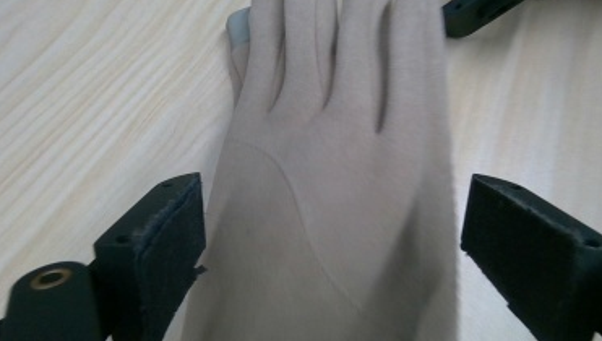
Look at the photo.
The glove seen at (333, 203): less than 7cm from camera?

No

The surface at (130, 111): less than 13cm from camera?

No

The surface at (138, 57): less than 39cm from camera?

Yes

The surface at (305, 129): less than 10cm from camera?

No

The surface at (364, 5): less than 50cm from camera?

Yes

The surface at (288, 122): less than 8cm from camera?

No

